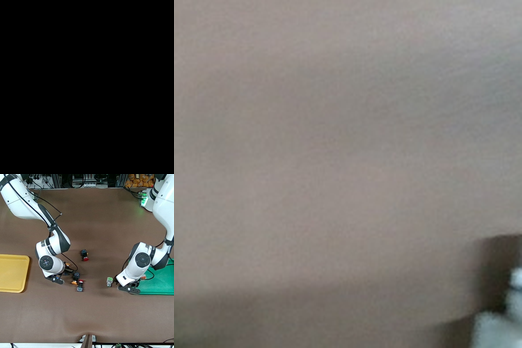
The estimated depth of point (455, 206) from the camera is 23 cm.
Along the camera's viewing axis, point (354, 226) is 23 cm out.
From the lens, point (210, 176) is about 22 cm away.
